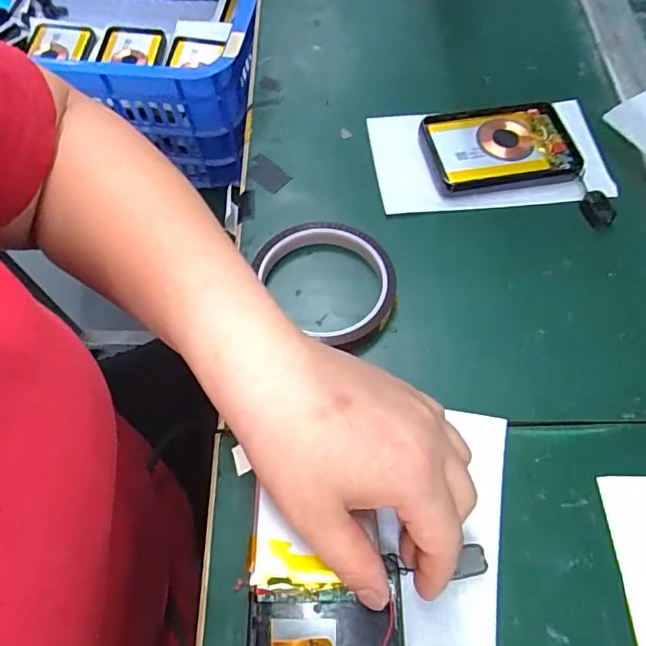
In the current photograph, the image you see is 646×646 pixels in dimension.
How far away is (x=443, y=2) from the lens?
0.481m

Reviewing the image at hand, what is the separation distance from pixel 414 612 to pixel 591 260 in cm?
24.7

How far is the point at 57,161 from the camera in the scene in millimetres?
269

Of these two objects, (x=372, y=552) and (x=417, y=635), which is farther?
(x=417, y=635)

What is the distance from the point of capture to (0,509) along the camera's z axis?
172 millimetres

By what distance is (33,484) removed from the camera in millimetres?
183

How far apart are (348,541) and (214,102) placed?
0.481 m

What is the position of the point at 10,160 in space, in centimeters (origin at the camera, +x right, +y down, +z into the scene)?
(-14.7, -7.7, 23.9)

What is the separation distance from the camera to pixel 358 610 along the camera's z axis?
0.246 metres

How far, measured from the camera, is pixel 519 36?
0.453 m

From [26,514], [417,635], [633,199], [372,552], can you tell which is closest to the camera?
[26,514]

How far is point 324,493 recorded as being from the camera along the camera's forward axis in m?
0.201

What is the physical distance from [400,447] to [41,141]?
229 millimetres

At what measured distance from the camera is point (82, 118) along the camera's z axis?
28.4 cm

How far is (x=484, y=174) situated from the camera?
1.203ft

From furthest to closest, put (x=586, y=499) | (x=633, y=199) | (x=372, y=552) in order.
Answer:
(x=633, y=199) > (x=586, y=499) > (x=372, y=552)

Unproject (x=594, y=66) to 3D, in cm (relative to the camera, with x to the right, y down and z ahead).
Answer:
(23.1, -21.8, 43.1)

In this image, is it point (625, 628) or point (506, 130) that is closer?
point (625, 628)

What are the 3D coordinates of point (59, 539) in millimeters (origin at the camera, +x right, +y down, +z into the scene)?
(-98, 81, 190)

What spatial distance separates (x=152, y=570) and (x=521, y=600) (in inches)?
8.80

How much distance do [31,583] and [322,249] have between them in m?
0.246

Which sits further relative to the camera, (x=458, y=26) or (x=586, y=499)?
(x=458, y=26)

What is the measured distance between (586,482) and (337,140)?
0.966 feet
